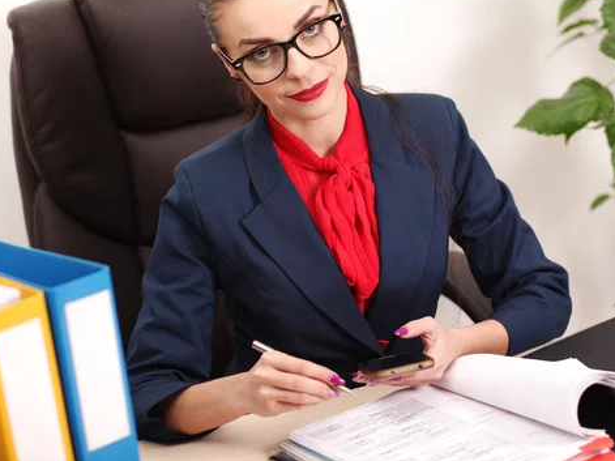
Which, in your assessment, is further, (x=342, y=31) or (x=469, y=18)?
(x=469, y=18)

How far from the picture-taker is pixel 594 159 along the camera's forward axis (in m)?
2.80

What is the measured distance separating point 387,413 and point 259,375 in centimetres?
16

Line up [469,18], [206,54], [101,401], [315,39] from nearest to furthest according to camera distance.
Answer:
[101,401] < [315,39] < [206,54] < [469,18]

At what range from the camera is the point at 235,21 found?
4.55 ft

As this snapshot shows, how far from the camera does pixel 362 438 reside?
45.2 inches

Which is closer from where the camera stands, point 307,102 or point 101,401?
point 101,401

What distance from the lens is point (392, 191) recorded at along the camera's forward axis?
1.52 meters

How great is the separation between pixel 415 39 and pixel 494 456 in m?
1.56

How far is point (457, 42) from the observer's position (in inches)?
99.4

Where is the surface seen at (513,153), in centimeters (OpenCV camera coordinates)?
(55, -20, 268)

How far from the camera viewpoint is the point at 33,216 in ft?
5.78

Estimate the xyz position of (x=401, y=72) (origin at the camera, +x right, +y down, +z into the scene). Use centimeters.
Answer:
(23, -39, 246)

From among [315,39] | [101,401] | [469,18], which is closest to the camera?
[101,401]

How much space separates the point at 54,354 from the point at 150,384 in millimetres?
411

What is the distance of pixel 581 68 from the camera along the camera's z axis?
2718 millimetres

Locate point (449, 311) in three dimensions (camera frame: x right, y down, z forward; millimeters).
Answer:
(362, 206, 2563)

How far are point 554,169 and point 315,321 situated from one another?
4.75 ft

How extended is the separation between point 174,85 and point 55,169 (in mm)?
248

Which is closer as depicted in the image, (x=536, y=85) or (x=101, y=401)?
(x=101, y=401)

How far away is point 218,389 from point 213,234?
28cm

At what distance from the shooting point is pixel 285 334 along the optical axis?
153 cm

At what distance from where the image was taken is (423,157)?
157 centimetres
